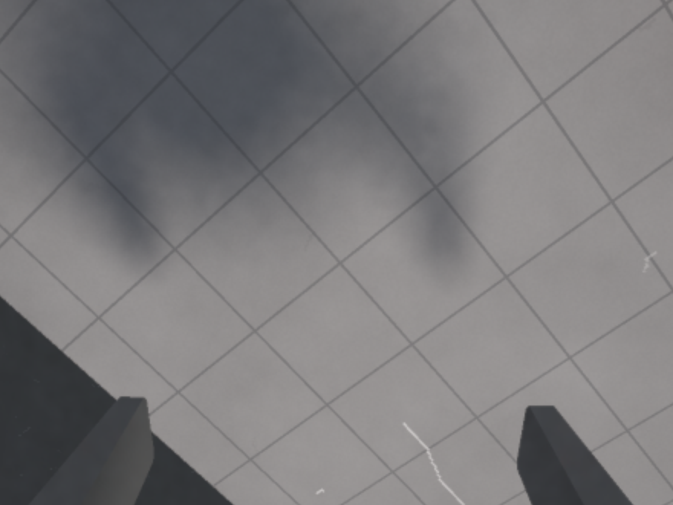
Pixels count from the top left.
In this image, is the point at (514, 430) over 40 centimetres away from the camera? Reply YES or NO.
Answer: NO
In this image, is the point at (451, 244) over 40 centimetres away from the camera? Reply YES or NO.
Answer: NO
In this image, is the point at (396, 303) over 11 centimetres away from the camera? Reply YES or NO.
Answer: YES
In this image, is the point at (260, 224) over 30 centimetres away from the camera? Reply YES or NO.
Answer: NO
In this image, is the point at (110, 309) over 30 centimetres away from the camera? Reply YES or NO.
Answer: NO
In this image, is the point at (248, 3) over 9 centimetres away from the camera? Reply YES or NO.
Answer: YES
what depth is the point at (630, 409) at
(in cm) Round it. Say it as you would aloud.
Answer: Nineteen centimetres
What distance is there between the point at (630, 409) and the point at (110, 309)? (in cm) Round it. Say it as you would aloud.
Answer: Eighteen centimetres
